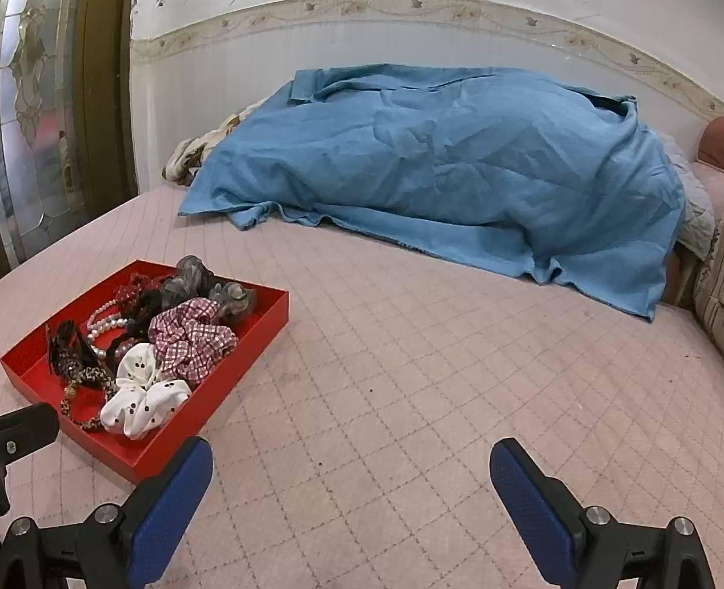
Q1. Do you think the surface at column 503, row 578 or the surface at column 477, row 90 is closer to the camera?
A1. the surface at column 503, row 578

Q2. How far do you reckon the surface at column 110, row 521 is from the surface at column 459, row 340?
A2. approximately 357 millimetres

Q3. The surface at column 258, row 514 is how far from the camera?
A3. approximately 181 millimetres

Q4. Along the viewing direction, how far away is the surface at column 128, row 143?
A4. approximately 989 millimetres

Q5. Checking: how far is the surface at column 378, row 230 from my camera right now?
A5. approximately 608 millimetres

